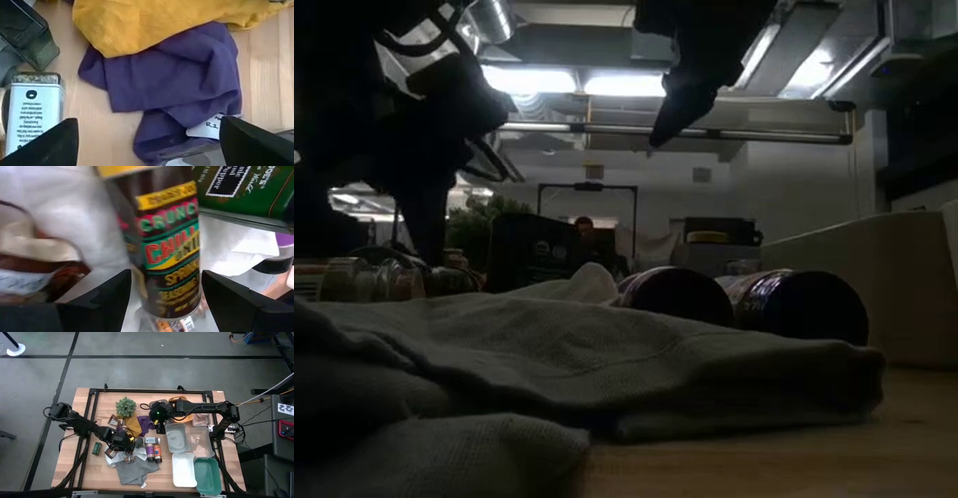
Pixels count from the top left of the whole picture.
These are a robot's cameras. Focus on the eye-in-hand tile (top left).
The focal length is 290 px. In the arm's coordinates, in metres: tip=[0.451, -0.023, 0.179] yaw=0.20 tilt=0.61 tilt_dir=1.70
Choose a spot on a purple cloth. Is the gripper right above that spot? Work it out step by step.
Purple cloth: at (164, 85)
Going straight down, the gripper lands at: (119, 147)
Error right in the picture ≈ 0.040 m
Error up in the picture ≈ 0.056 m
Picture right, in the arm's axes = (cos(yaw), sin(yaw)) = (cos(0.20), sin(0.20)) = (0.980, 0.199)
Picture up, in the arm's axes = (-sin(yaw), cos(yaw)) = (-0.199, 0.980)
Move = error right · picture right + error up · picture up = 0.040 · (0.980, 0.199) + 0.056 · (-0.199, 0.980) = (0.028, 0.063) m
New position = tip + move = (0.451, -0.023) + (0.028, 0.063) = (0.479, 0.040) m
Length of the move = √(0.028² + 0.063²) = 0.069 m
Lined up (within 0.02 m)? 0.069 ≥ 0.02, so no
